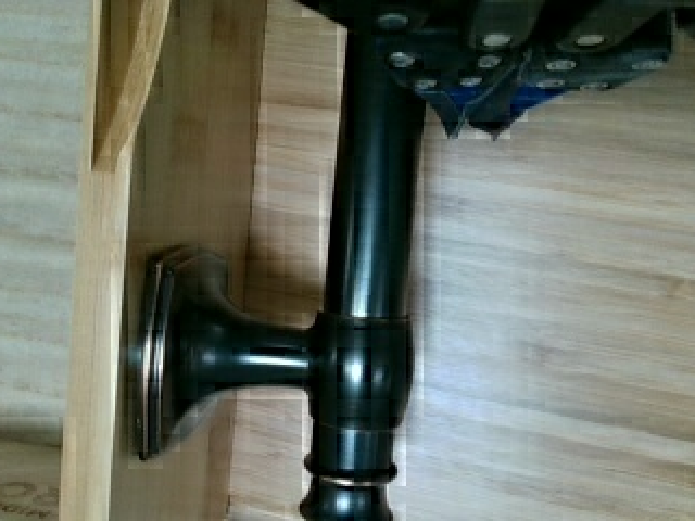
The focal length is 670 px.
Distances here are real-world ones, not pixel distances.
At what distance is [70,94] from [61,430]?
0.381ft

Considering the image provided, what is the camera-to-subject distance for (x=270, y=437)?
0.23 metres

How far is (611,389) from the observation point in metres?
0.21

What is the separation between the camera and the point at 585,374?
212mm

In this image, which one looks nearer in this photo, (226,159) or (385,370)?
(385,370)

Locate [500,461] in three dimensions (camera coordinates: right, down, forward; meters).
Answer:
(0.049, 0.065, 0.217)

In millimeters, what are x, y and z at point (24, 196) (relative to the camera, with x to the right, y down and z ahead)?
(-112, -22, 232)

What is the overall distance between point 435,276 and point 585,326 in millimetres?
49

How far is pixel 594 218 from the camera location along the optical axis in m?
0.21

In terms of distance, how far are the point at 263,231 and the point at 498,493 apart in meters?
0.11

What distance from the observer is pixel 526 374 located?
0.21 meters

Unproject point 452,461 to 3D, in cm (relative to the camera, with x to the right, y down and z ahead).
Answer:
(3.4, 6.5, 22.0)

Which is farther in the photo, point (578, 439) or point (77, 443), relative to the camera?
point (578, 439)

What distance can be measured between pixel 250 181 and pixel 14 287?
9.4 cm

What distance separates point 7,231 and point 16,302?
2.5 centimetres

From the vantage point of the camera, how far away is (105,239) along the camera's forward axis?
0.14 metres

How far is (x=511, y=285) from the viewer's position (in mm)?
214

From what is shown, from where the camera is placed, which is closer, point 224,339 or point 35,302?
point 224,339

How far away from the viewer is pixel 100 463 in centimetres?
14.0

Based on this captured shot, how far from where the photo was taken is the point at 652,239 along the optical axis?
206 mm
